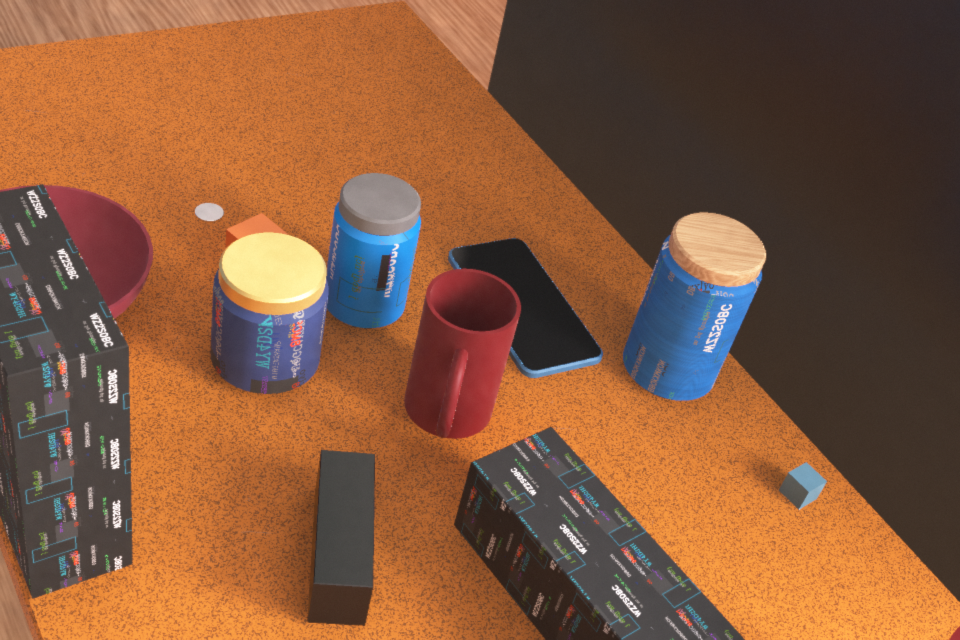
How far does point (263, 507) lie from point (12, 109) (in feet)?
1.625

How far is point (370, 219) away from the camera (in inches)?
34.90

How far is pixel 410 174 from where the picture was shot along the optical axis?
112.4 centimetres

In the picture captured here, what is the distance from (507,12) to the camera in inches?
57.49

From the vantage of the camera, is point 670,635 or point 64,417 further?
point 670,635

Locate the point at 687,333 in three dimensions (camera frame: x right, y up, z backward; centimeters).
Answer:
(15.6, -1.0, -91.2)

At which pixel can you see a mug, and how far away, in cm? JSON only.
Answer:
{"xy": [461, 352], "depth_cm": 82.7}

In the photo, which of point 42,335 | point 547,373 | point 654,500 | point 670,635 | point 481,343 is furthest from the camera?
point 547,373

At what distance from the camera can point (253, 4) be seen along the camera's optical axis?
2.879 metres

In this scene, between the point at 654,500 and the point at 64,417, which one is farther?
the point at 654,500

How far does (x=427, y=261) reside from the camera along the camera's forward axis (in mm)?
1037

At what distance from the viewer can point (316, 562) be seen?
742 millimetres

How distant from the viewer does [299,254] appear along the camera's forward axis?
2.845ft

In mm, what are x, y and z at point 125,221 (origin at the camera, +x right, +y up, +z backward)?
(-275, 76, -938)

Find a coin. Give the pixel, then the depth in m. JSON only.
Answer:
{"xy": [209, 212], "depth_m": 1.028}

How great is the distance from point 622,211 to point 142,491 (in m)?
0.710

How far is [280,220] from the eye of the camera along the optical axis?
104.1cm

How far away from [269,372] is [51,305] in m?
0.241

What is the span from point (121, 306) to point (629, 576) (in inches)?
16.00
